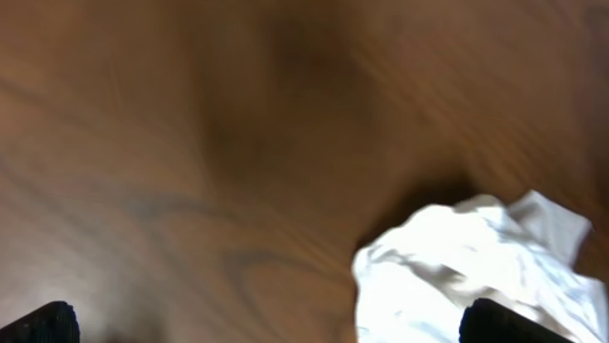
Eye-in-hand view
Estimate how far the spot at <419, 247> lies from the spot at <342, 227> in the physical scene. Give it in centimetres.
7.1 cm
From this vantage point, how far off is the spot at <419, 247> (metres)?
0.366 m
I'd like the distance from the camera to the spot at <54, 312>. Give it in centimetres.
8.2 cm
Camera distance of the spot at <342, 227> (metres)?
0.392 m
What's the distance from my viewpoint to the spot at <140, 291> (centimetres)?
32.8 cm
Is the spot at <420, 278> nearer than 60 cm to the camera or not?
yes
